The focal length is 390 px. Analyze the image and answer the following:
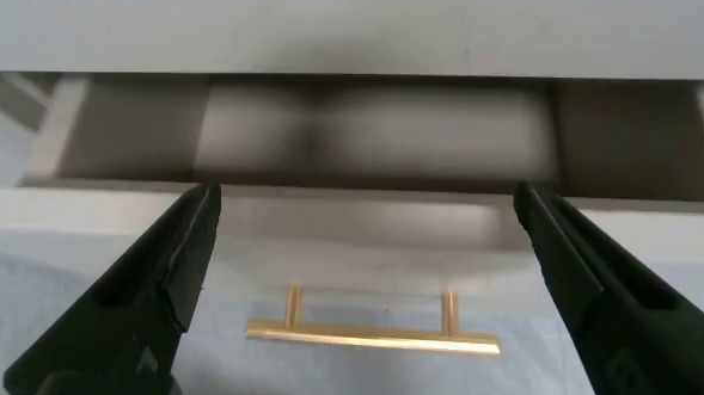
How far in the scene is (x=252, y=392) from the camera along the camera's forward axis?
644 mm

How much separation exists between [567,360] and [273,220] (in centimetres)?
63.5

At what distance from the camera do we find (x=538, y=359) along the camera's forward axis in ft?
2.06

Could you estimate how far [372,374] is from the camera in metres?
0.64

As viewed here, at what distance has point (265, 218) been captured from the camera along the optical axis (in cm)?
17.4

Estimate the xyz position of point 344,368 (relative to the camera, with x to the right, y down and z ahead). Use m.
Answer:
(-0.012, 0.283, 0.642)

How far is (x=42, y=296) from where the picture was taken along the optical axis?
2.341ft

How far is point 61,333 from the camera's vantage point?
0.240 feet

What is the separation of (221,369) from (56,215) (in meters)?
0.56

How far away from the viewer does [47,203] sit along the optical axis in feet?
0.58

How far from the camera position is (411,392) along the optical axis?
2.054ft

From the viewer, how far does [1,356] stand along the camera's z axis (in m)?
0.69

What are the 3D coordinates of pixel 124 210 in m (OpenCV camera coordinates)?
(-0.103, 0.006, 0.174)

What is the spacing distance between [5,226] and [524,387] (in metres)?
0.68

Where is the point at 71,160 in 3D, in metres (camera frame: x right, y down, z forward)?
(-0.156, -0.021, 0.212)
